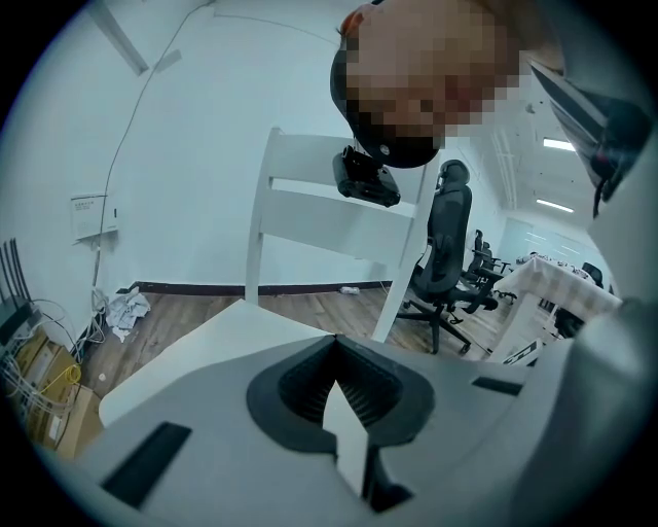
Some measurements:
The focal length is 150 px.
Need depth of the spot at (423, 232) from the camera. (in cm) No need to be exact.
25 centimeters from the camera.
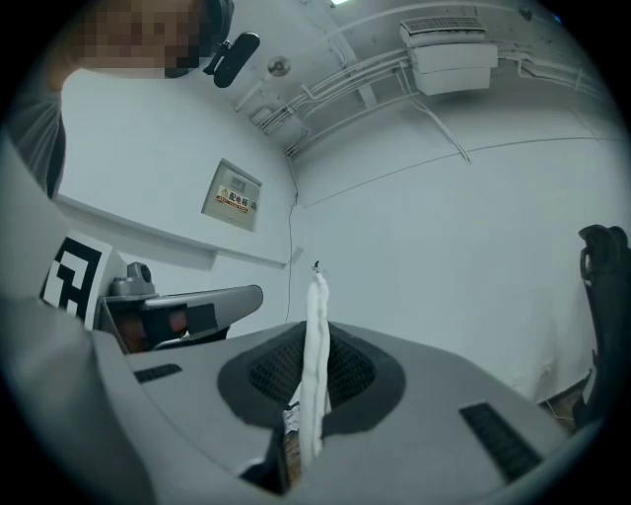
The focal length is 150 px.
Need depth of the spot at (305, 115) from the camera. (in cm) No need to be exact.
131 centimeters from the camera.
